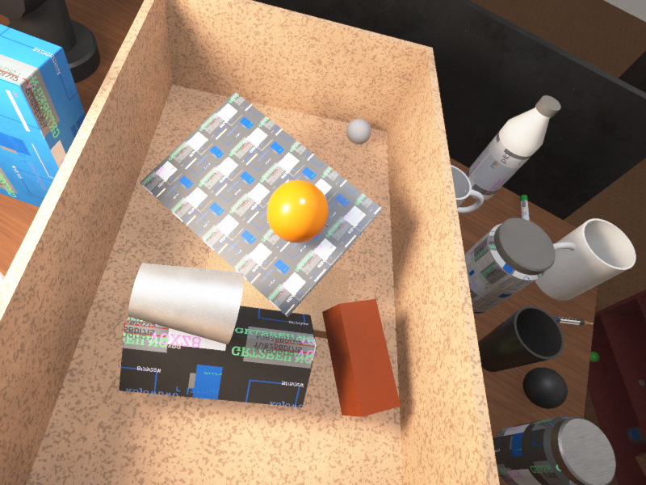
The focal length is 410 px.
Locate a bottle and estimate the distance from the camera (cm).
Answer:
(511, 148), 62.3 cm

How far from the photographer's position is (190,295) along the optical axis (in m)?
0.348

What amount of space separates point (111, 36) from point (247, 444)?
0.698 meters

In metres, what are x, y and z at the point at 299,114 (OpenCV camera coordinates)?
(-0.042, -0.225, 0.721)

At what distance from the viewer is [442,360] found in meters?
0.419

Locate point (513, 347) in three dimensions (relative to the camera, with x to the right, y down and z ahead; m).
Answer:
(0.226, 0.125, 0.486)

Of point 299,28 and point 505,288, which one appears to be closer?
point 505,288

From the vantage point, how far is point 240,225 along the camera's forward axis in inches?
18.82

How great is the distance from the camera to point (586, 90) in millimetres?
744

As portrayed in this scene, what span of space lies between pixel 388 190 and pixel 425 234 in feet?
0.615

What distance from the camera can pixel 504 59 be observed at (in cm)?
76.9

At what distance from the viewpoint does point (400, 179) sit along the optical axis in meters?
0.636

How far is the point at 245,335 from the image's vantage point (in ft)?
1.328

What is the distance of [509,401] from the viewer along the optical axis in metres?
0.545

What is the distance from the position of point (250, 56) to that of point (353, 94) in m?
0.175

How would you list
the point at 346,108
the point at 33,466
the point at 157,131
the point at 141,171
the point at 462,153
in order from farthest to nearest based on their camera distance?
the point at 462,153, the point at 346,108, the point at 157,131, the point at 141,171, the point at 33,466

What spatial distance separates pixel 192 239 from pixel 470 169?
0.476m

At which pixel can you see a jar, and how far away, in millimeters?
[506, 262], 494 millimeters

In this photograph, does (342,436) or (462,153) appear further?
(462,153)

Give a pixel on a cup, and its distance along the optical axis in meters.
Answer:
(512, 348), 0.489 meters
